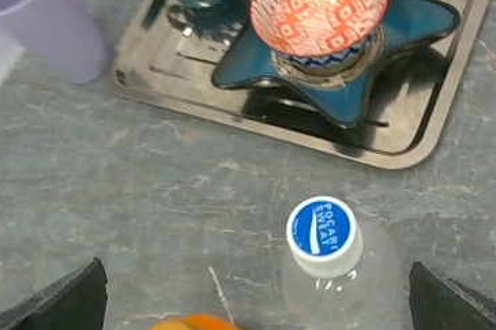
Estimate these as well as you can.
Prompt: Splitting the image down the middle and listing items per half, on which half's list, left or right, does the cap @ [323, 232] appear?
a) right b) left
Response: a)

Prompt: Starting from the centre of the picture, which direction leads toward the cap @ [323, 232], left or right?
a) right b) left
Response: a)

